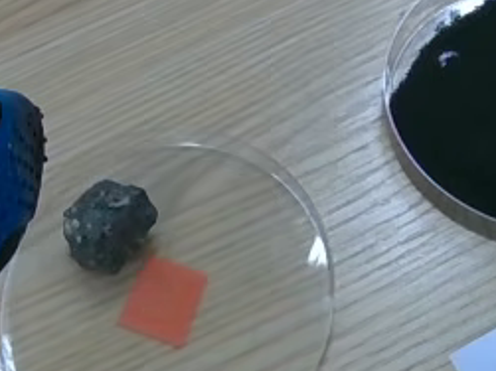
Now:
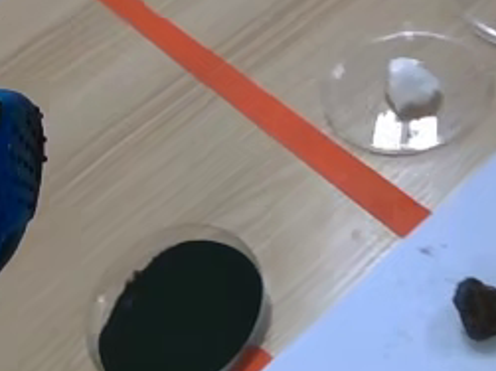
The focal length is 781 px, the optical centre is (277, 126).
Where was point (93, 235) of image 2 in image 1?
out of view
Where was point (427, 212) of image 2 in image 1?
out of view
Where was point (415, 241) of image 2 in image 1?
out of view
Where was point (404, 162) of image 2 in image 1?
out of view
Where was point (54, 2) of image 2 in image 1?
out of view
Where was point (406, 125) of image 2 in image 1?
out of view
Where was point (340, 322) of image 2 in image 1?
out of view
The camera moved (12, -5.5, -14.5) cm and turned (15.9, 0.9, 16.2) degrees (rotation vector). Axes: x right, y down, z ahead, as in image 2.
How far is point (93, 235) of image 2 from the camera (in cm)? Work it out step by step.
Match in image 1: out of view, so can't triangulate
Depth by eye ≈ 41.3 cm
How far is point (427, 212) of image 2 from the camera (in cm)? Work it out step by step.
Match in image 1: out of view, so can't triangulate
Depth by eye ≈ 37.1 cm
